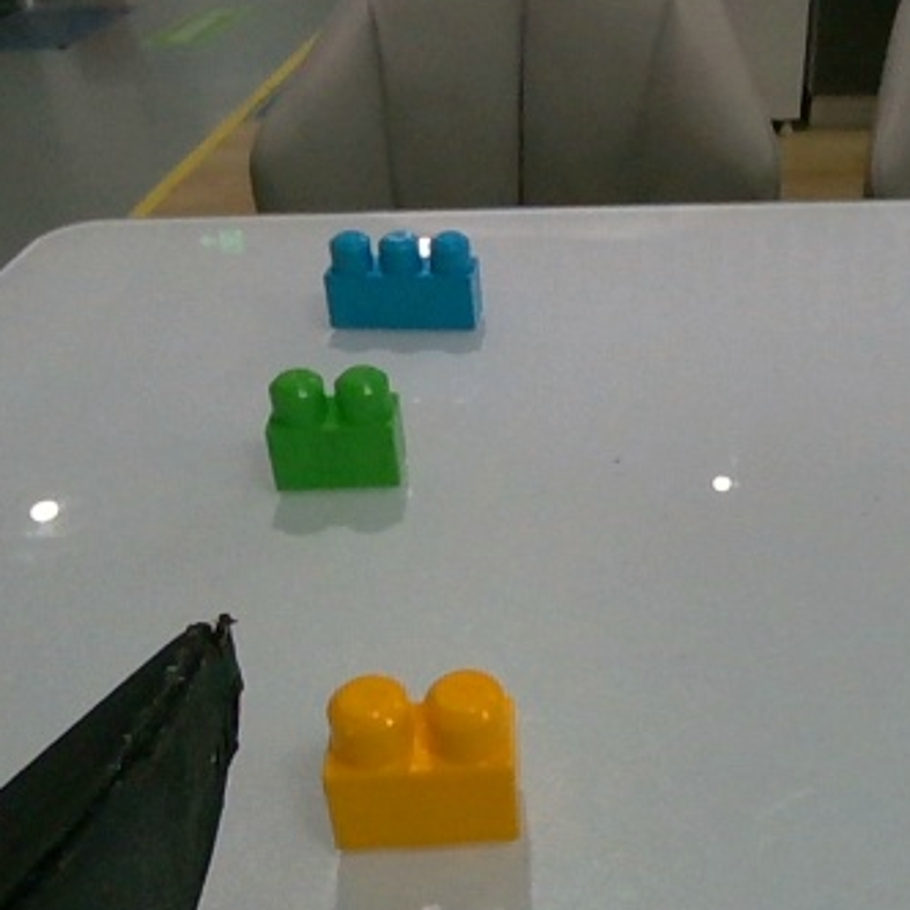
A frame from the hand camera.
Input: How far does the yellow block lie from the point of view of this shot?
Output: The depth is 35.7 cm.
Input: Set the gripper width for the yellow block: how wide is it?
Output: 6.3 cm or so.
